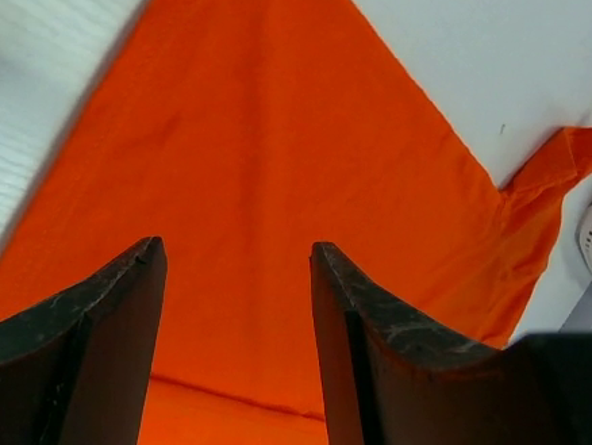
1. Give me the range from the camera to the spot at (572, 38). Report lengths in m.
around 0.45 m
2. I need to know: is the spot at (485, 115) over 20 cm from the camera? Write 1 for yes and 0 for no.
1
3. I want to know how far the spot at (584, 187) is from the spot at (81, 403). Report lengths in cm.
around 68 cm
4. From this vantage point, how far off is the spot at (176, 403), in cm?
around 32 cm
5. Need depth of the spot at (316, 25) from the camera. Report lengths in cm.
around 25 cm
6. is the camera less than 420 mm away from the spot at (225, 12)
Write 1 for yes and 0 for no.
1
